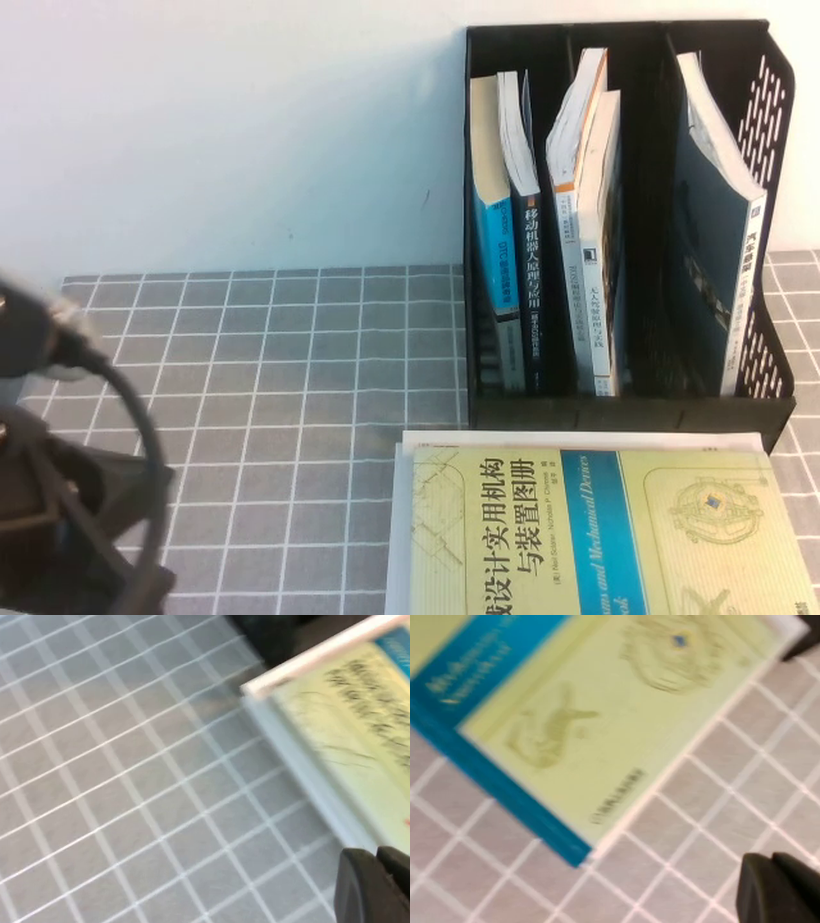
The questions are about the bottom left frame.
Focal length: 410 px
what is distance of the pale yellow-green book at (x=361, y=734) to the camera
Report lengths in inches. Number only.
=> 15.1
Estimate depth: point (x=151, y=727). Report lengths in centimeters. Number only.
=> 46.0
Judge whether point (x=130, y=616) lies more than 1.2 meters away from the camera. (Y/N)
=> N
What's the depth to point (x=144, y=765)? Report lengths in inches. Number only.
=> 17.4
